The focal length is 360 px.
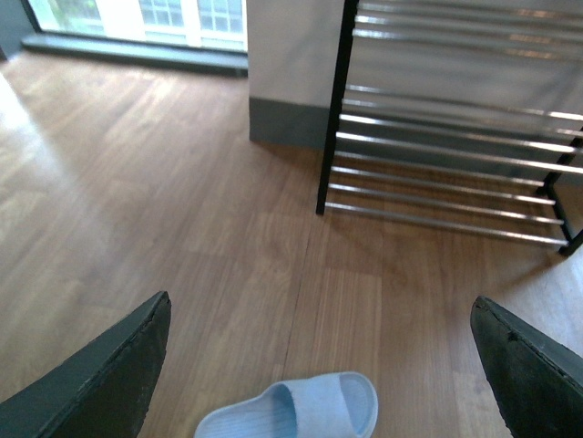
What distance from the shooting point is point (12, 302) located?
592 millimetres

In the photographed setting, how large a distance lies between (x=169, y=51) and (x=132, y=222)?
79.2cm

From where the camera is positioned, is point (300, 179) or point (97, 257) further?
point (300, 179)

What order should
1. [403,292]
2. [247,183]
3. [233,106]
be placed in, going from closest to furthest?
1. [403,292]
2. [247,183]
3. [233,106]

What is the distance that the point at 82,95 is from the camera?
1.041 m

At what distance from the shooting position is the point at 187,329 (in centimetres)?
56.4

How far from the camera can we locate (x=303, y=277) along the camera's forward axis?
63.7 centimetres

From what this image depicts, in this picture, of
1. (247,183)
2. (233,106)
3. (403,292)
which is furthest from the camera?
(233,106)

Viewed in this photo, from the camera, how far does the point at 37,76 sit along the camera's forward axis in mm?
1109

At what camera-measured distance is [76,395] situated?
6.2cm

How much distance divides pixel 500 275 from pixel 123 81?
114.3 centimetres

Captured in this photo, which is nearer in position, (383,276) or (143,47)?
(383,276)

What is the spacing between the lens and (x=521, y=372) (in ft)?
0.259

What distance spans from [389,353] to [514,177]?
0.590m

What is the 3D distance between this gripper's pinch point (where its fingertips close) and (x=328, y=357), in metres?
0.480

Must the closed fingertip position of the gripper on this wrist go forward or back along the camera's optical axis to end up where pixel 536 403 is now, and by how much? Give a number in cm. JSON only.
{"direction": "back", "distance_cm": 2.5}

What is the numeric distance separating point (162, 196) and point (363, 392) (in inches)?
21.22

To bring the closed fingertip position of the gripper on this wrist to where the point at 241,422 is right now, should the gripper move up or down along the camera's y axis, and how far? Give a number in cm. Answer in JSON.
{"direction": "down", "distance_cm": 24.1}

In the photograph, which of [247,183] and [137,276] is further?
[247,183]

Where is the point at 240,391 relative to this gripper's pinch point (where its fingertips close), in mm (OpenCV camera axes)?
(-79, 213, 408)

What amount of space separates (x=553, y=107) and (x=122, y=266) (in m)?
0.899

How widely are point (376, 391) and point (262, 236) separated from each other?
0.333 m

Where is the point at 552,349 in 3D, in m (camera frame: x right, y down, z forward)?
(0.054, 0.026, 0.075)

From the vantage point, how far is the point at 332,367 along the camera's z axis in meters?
0.533

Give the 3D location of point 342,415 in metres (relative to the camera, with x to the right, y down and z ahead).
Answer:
(0.066, 0.253, 0.475)

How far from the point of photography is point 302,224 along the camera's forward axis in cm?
72.4

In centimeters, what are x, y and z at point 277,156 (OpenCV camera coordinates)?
(-3.5, -16.1, 87.6)
